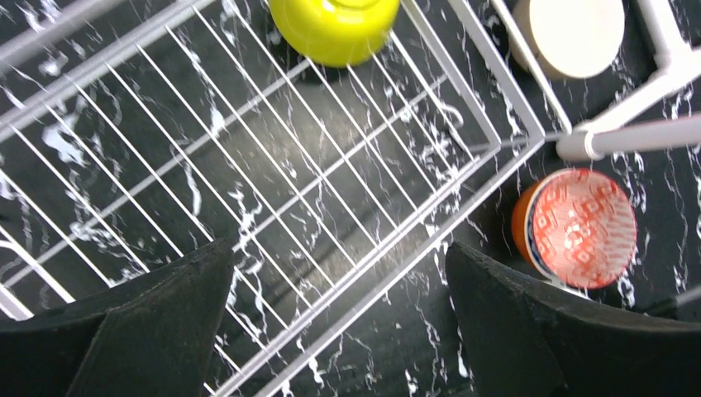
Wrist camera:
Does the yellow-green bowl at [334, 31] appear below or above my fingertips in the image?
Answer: The yellow-green bowl at [334, 31] appears above the fingertips in the image.
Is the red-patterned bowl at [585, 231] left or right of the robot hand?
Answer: From what I can see, right.
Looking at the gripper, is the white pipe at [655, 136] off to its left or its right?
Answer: That's right.
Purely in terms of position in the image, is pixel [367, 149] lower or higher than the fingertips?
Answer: Pixel [367, 149] is higher in the image.
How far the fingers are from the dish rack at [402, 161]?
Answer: 0.247 m, roughly.
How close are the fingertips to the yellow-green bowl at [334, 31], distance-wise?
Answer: It's 0.194 m.
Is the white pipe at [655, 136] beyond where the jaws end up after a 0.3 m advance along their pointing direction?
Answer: No
